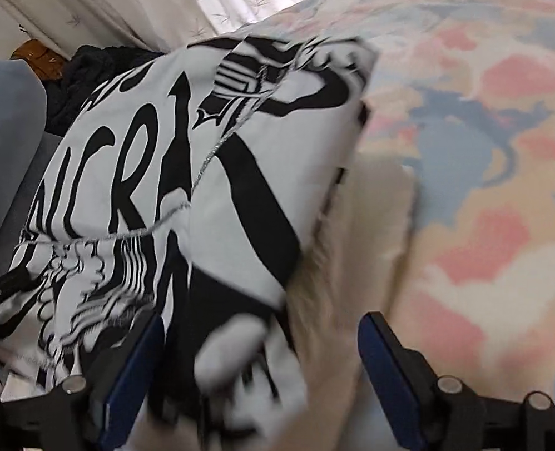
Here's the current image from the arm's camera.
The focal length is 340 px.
What is the direct line distance between the surface at (194,169) and the surface at (209,18)?
=> About 1.052 meters.
Find the distance between the surface at (302,192) and the surface at (400,272).
=> ~0.146 meters
the depth at the surface at (69,151)?
=> Depth: 0.249 meters.
So how far away from us is the surface at (209,18) in this picture?
=> Depth: 0.959 meters.
What's the distance to the surface at (194,169) from the camera position?
=> The surface at (194,169) sits about 0.156 meters away.
